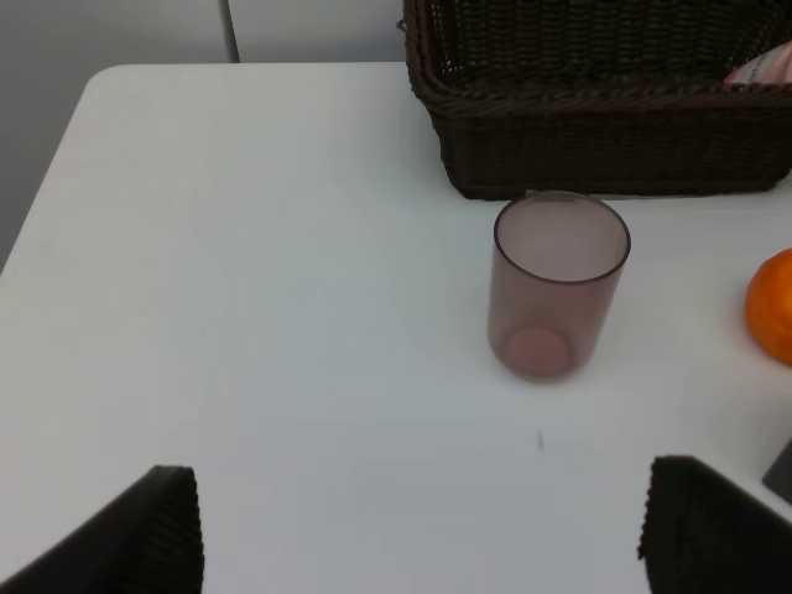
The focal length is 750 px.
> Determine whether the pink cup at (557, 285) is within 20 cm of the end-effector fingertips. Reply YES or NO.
NO.
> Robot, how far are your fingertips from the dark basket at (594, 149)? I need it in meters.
0.409 m.
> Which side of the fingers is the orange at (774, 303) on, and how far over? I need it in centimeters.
Right 20.9 cm.
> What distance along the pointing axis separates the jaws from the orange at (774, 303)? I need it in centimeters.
29.2 cm.
